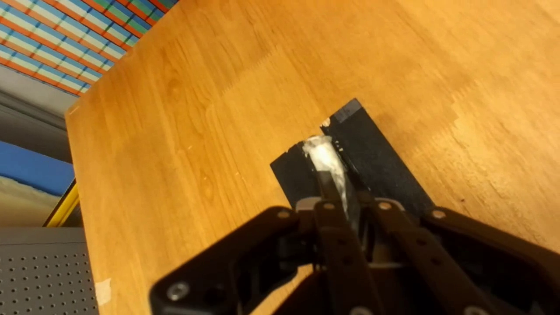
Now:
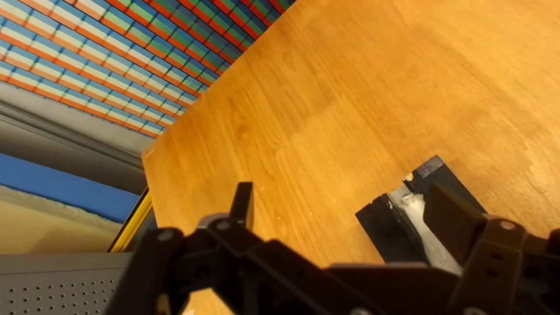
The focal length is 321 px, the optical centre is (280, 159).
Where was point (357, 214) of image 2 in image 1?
[271, 164]
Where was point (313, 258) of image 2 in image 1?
[236, 221]
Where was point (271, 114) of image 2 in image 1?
[204, 68]
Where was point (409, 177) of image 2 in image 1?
[326, 123]
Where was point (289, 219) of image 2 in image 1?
[215, 180]
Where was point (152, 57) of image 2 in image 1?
[88, 10]
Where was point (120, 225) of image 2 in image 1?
[58, 198]
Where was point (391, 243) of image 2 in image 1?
[304, 194]
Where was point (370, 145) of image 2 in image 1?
[302, 100]
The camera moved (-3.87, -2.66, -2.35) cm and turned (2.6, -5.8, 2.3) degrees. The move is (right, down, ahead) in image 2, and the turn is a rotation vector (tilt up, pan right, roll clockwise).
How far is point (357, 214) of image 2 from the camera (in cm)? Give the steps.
Match in image 1: (271, 164)
Lens distortion: small
Without the rotation = (271, 164) rotated by (-2.6, 5.8, -2.3) degrees = (304, 178)
Disparity in x = 304 − 357 = -53 px
Pixels from centre = 304 − 280 = 24 px
Depth = (focal length × move right − pixels from centre × move ahead) ÷ disparity = (321 × (-3.87) − 24 × (-2.35)) ÷ (-53) = (-1242.27 − (-56.4)) ÷ (-53) = -1185.87 ÷ (-53) = 22.4 cm
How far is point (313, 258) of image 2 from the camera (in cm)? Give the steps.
Match in image 1: (236, 221)
Lens distortion: small
Without the rotation = (236, 221) rotated by (-2.6, 5.8, -2.3) degrees = (271, 237)
Disparity in x = 271 − 313 = -42 px
Pixels from centre = 271 − 280 = -9 px
Depth = (focal length × move right − pixels from centre × move ahead) ÷ disparity = (321 × (-3.87) − (-9) × (-2.35)) ÷ (-42) = (-1242.27 − 21.15) ÷ (-42) = -1263.42 ÷ (-42) = 30.1 cm
